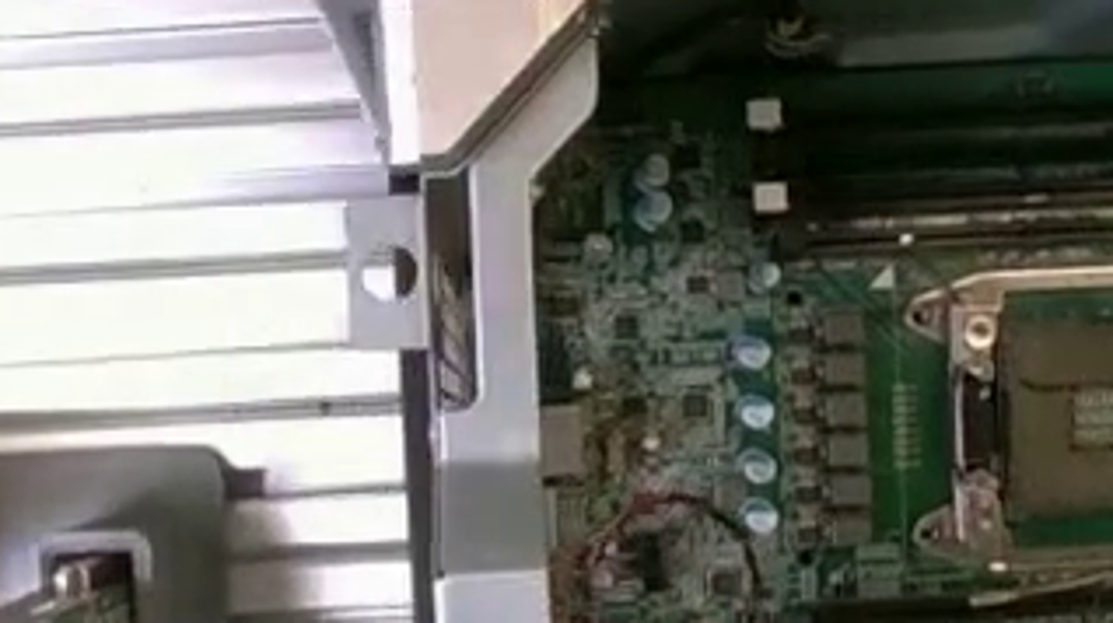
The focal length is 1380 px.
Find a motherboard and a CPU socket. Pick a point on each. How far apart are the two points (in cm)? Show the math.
Motherboard: at (1079, 460), depth ≈ 35.2 cm
CPU socket: at (1111, 390), depth ≈ 35.1 cm
Gap across the image ≈ 2.0 cm
Depth gap = 35.2 - 35.1 = 0.1 cm
Total distance = sqrt(gap across the image^2 + depth gap^2) = sqrt(2.0^2 + 0.1^2) = 2.0 cm
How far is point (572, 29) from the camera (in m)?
0.212
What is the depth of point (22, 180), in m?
0.374
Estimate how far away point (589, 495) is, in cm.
35.5
